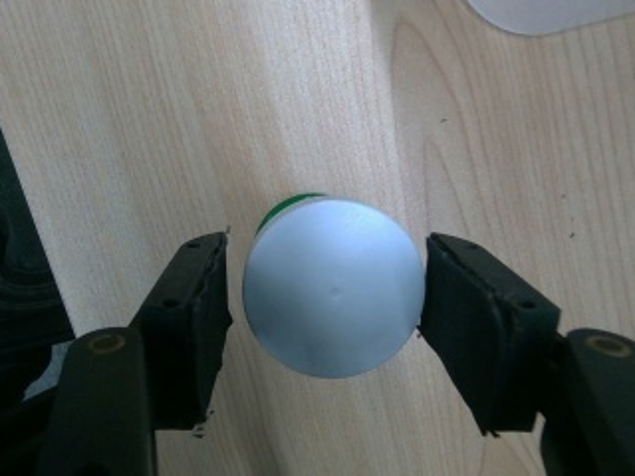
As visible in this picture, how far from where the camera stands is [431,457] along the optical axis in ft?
0.533

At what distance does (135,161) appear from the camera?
137 mm

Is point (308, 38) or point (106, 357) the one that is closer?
point (106, 357)

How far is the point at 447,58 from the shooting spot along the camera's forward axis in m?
0.142

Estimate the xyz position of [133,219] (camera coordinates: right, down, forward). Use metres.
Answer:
(-0.061, -0.006, 0.140)

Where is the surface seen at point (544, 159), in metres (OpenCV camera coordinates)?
(0.077, -0.027, 0.151)

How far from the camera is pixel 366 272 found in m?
0.086

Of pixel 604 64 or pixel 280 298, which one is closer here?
pixel 280 298

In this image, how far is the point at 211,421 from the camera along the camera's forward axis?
151mm

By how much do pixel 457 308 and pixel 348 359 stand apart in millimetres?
24

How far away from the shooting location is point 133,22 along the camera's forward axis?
13.1 centimetres

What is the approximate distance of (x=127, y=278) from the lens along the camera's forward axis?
0.142 meters

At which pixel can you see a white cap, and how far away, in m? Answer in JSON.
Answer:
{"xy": [330, 288], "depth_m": 0.085}

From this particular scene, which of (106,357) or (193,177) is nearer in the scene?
(106,357)

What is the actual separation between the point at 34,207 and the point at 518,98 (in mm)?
164

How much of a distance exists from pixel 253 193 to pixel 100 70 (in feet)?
0.203

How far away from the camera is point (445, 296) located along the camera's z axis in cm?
9.0

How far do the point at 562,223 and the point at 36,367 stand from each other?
1.360 ft
